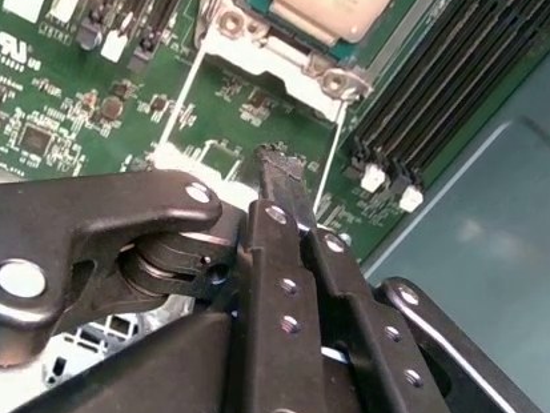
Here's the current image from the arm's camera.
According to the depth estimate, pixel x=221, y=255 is 11.2 centimetres from the camera.
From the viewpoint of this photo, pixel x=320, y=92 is 20.7 centimetres away.
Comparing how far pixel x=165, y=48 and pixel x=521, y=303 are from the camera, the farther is pixel x=165, y=48.
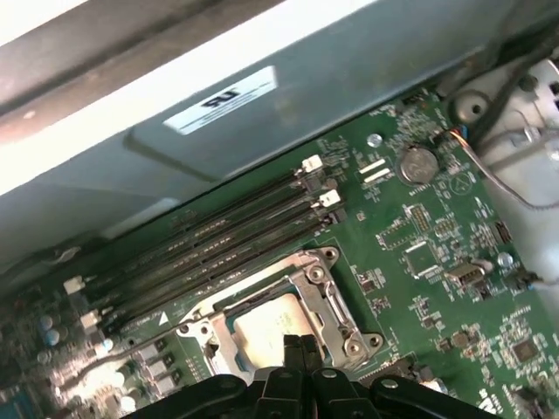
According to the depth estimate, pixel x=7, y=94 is 4.9 centimetres from the camera.
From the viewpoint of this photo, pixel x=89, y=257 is 20.1 centimetres away.
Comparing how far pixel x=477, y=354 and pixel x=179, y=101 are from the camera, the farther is pixel x=477, y=354.
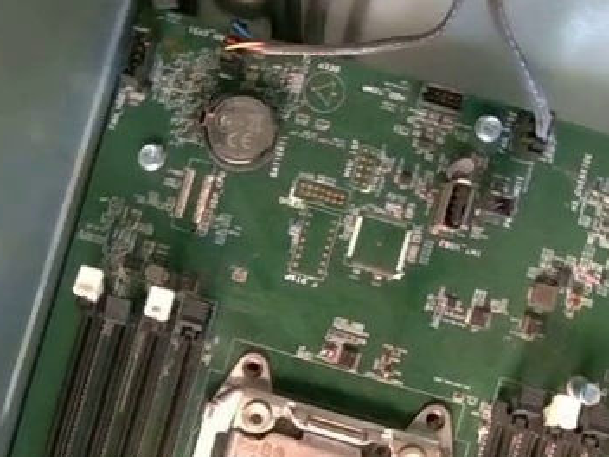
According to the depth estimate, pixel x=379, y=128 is 20.8 centimetres from the camera.
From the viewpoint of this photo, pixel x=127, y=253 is 20.4 centimetres away.
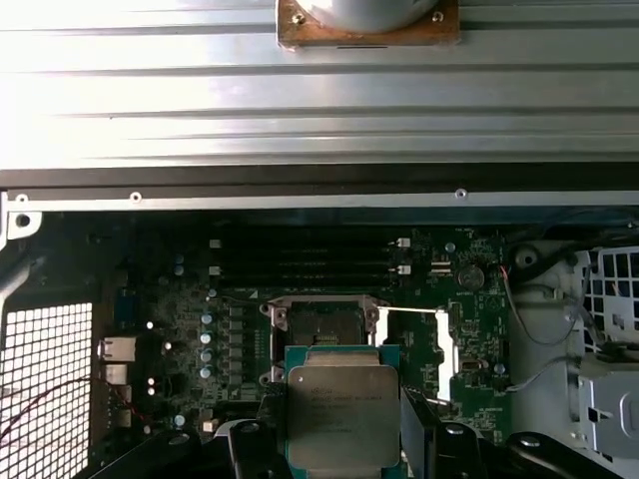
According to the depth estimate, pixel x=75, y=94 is 35.0 centimetres from the camera.
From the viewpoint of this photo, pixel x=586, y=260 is 30.7 centimetres away.
